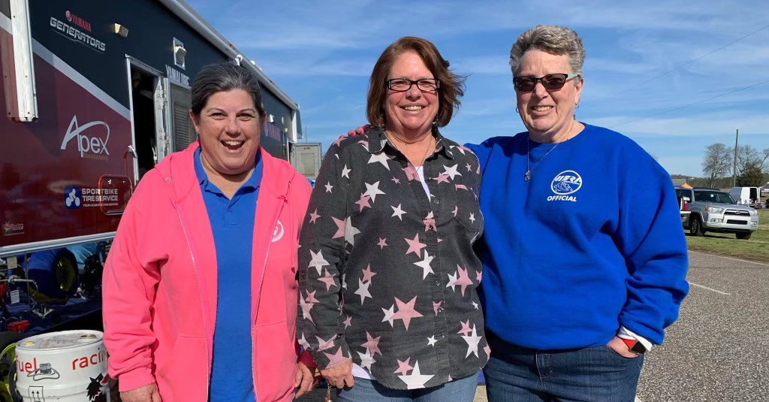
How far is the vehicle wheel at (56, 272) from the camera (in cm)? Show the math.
Endpoints: (53, 249), (53, 302)
Real size ≈ 29.3 cm
Size in pixels = 302 - 249 = 53 px
Focal length ≈ 520 px
Depth = focal length × real size / size in pixels = 520 × 29.3 / 53 = 287.5 cm
